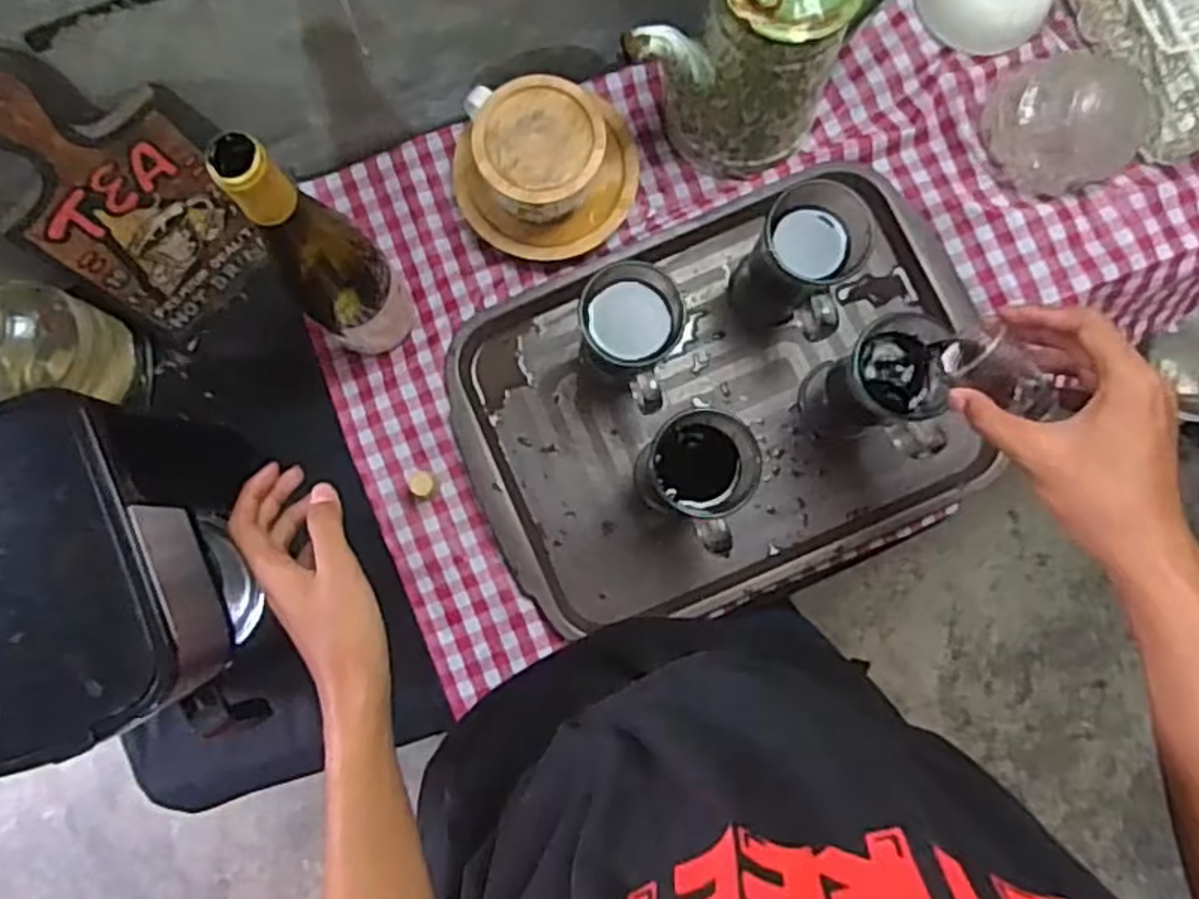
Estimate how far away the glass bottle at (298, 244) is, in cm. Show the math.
Edges: (220, 135), (397, 347)
True size ≈ 19.1 cm
Size in the image = √((397 - 220)² + (347 - 135)²) = 276 px
Focal length ≈ 840 px
Depth = focal length · true size / size in the image = 840 · 19.1 / 276 = 58.1 cm
